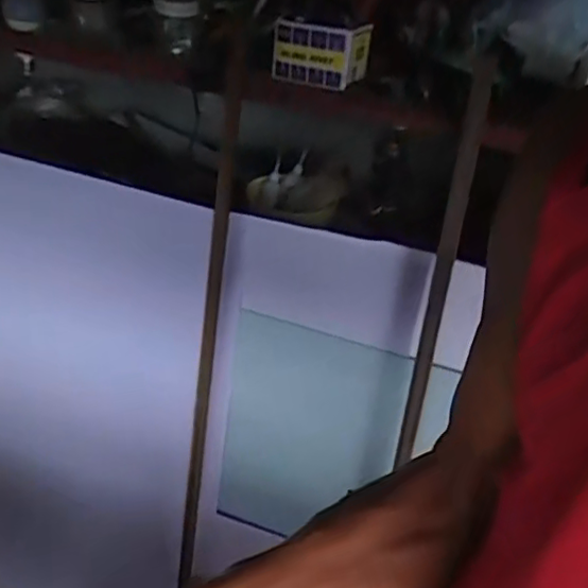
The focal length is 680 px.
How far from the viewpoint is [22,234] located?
122.4 cm

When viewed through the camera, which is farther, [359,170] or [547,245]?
[359,170]

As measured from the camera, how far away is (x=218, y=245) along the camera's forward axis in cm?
108.1

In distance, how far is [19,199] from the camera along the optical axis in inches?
46.23

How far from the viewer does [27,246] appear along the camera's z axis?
1.241 meters

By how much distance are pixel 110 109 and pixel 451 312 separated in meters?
0.978

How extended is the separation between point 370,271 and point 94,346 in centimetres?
65.6

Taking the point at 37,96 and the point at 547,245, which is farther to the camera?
the point at 37,96

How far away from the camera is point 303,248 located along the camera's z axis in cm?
101.5

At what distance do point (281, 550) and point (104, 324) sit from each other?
0.992 meters

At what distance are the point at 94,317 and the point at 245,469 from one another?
0.432 meters

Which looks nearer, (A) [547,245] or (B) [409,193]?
(A) [547,245]

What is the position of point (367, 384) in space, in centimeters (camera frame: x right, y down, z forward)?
(12.0, 14.8, 111.0)

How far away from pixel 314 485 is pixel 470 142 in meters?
0.644

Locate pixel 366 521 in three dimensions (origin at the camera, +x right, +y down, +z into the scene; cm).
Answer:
(4.7, 14.8, 44.0)

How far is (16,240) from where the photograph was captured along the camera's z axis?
1.238 m

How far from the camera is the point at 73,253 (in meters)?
1.227

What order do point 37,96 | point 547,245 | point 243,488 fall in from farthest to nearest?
point 37,96, point 243,488, point 547,245

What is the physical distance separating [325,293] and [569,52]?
0.489 meters

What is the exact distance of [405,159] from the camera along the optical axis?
1124 mm

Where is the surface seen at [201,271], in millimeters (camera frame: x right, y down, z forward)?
(-173, -42, 1264)

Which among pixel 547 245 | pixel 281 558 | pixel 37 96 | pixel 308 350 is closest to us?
pixel 547 245

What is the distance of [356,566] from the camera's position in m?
0.432
